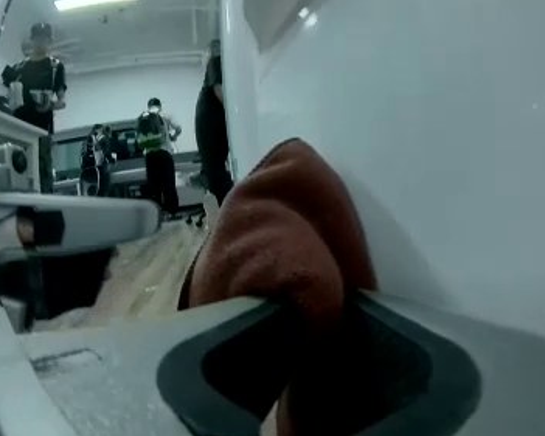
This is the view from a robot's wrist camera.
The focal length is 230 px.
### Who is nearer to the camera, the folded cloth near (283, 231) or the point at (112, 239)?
The folded cloth near (283, 231).

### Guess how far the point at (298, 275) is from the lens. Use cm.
Around 9.8 centimetres.

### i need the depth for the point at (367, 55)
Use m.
Around 0.074 metres.

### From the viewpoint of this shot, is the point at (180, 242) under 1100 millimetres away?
No.

